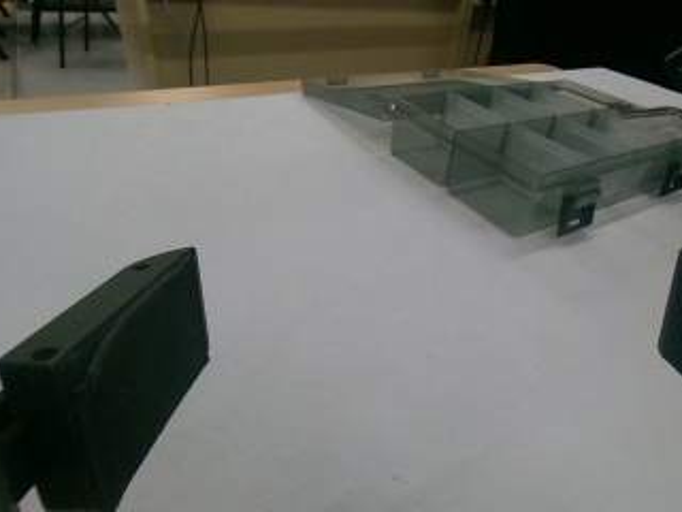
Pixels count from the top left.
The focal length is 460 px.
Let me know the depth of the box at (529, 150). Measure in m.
Around 0.277 m.

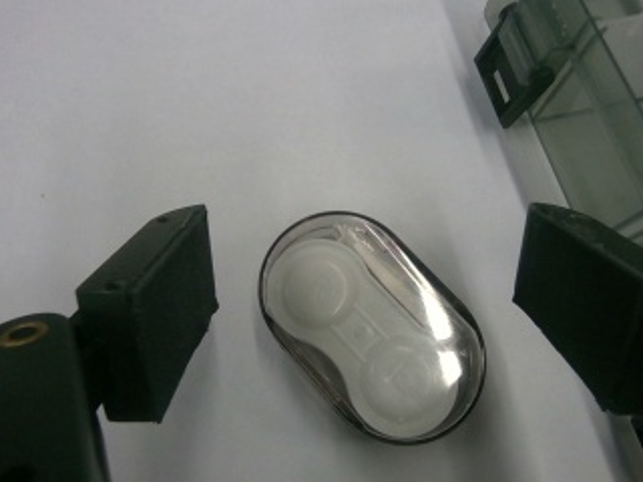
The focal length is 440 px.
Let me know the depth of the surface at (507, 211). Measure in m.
Around 0.136 m.

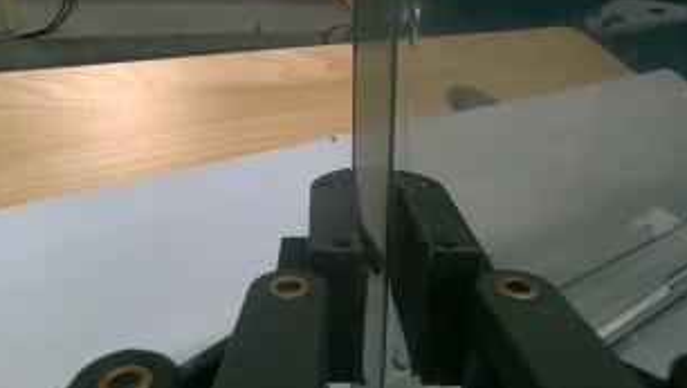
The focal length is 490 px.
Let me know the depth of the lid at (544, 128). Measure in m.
Around 0.167 m.

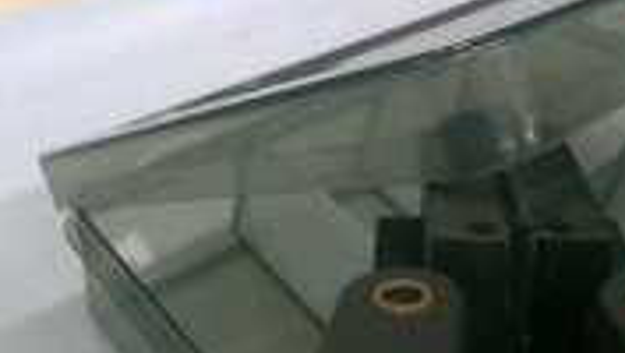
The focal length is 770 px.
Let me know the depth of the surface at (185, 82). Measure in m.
Around 0.274 m.

